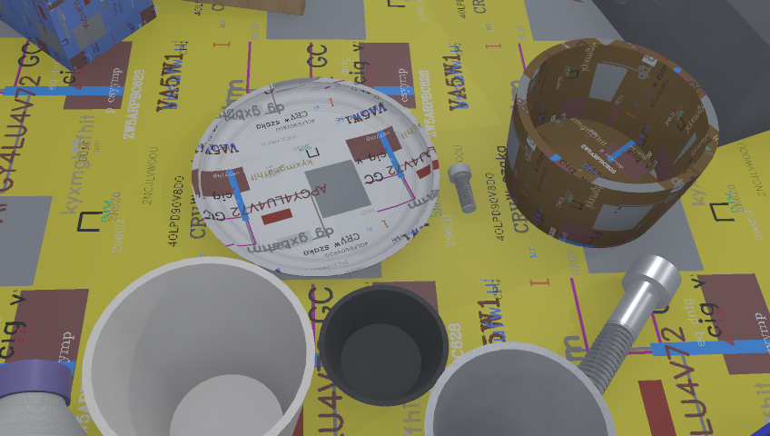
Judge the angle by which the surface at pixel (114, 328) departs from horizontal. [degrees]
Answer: Approximately 82 degrees.
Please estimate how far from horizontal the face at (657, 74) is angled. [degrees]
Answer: Approximately 87 degrees.
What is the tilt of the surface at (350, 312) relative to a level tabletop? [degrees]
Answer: Approximately 70 degrees.
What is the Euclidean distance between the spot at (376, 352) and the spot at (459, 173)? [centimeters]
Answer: Approximately 11.1 cm.
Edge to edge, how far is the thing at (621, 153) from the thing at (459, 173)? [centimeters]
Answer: Approximately 1.9 cm.
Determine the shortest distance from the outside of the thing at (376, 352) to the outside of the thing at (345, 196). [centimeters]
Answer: Approximately 2.0 cm.
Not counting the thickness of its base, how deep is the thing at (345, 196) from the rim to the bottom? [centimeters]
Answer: Approximately 0.8 cm.
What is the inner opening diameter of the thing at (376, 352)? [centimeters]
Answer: Approximately 5.3 cm.
